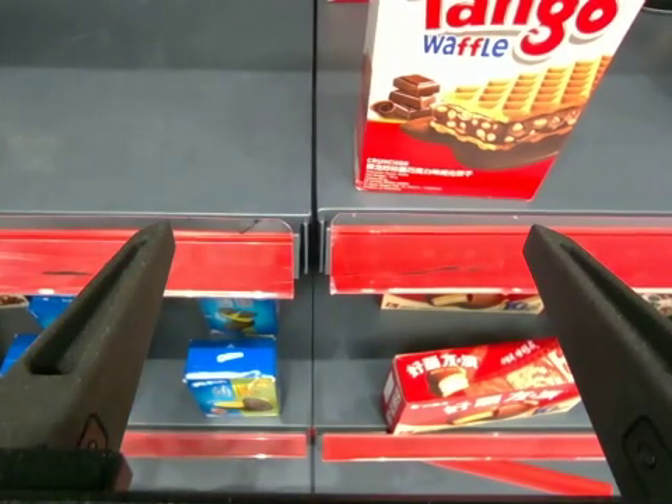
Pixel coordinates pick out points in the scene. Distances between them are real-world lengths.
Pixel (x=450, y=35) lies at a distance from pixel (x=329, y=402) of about 19 inches.
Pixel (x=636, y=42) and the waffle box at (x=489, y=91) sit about 10 inches from each other.
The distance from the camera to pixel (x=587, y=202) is 10 inches.
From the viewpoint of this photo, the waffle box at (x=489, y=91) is 8 inches away.
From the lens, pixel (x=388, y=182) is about 10 inches away.
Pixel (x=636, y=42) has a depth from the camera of 14 inches.
